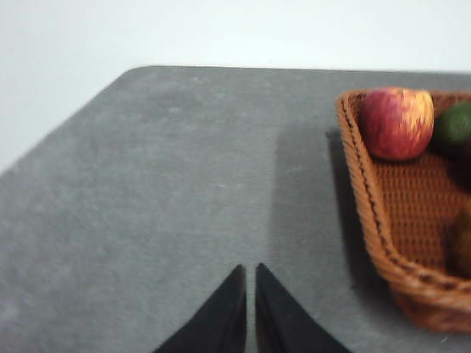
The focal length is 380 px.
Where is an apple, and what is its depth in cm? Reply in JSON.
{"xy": [396, 115], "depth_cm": 36.2}
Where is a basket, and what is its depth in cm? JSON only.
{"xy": [409, 201], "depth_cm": 34.0}
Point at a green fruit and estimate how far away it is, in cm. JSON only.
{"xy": [468, 118], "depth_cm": 37.5}
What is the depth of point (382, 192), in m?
0.350
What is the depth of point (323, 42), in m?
0.675
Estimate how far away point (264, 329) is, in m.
0.098
